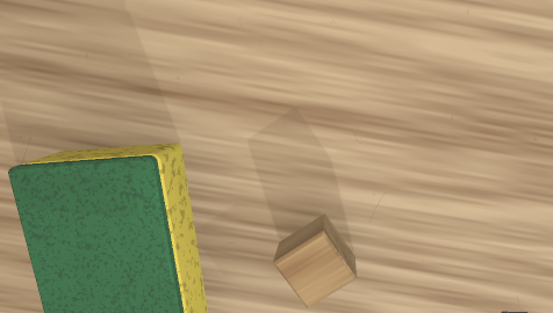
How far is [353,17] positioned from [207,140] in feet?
0.275

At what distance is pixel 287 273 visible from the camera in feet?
0.642

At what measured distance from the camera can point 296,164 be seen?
0.213 m

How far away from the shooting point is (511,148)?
198mm

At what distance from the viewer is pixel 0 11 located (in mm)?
217

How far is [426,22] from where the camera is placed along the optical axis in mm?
193

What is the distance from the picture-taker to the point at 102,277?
196 mm

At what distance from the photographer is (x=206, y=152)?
0.713 feet

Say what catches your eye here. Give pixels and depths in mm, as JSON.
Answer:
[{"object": "sponge", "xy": [113, 250], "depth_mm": 193}, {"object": "cube", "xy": [315, 261], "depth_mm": 193}]

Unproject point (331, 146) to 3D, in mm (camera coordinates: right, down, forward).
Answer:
(26, -4, 209)

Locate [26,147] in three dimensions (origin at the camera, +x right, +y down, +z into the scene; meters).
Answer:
(-0.111, -0.003, 0.228)

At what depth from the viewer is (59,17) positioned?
21.4cm
